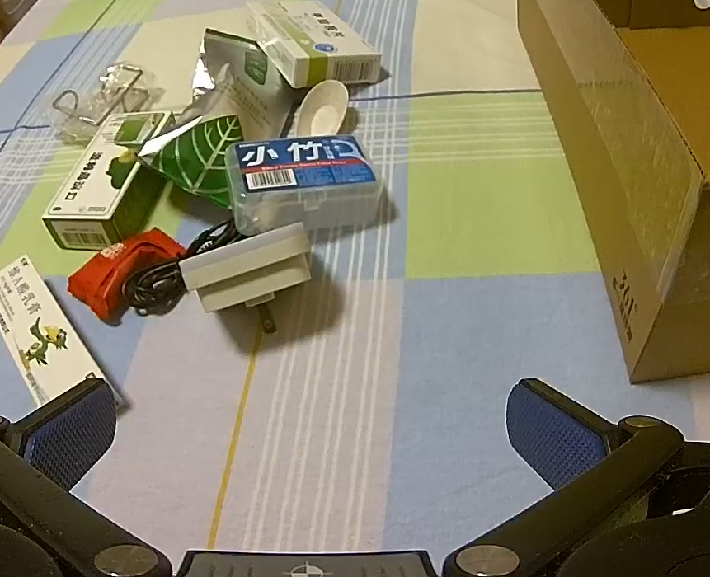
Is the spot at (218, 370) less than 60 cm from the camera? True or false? true
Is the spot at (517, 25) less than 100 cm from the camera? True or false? true
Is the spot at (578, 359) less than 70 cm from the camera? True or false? true
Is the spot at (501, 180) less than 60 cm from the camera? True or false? true
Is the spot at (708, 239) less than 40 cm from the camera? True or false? true
